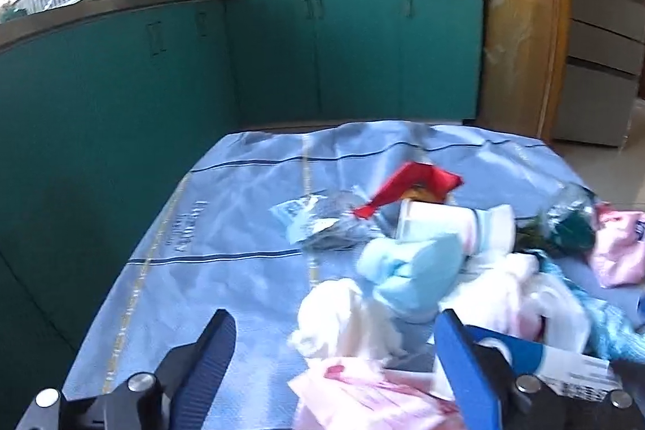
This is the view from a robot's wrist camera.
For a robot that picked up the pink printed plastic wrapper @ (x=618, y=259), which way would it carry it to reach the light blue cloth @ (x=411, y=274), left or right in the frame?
Left

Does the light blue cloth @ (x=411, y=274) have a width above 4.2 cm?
Yep

